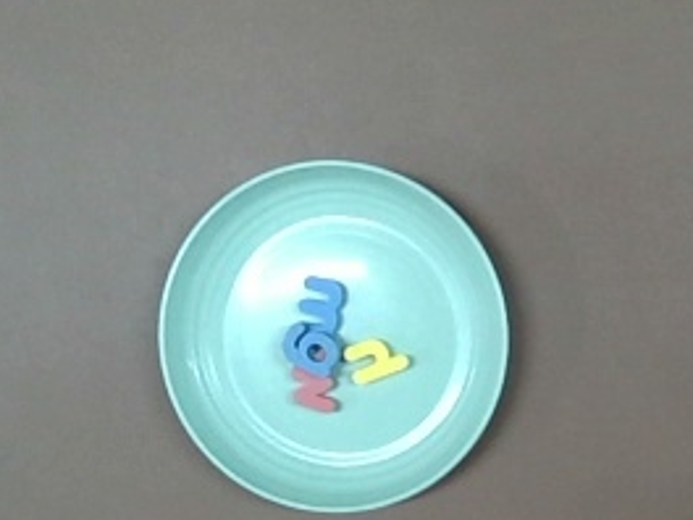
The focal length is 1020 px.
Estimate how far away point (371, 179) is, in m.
0.57
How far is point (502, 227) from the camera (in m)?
0.59
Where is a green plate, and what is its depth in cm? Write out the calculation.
Location: (355, 224)
Opposite edges: (334, 161), (334, 510)
Apparent size = 510 - 161 = 349 px
Actual size ≈ 19.8 cm
Distance from the camera = focal length × actual size / apparent size = 1020 × 19.8 / 349 = 57.9 cm
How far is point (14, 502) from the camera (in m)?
0.61
